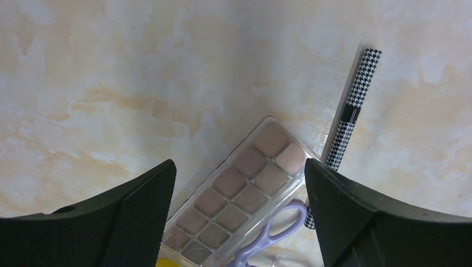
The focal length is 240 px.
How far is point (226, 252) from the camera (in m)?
0.184
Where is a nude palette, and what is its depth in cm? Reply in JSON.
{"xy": [256, 181], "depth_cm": 16.9}
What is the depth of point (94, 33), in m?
0.141
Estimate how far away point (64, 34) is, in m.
0.141
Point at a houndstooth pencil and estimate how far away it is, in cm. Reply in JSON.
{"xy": [370, 57], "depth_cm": 14.2}
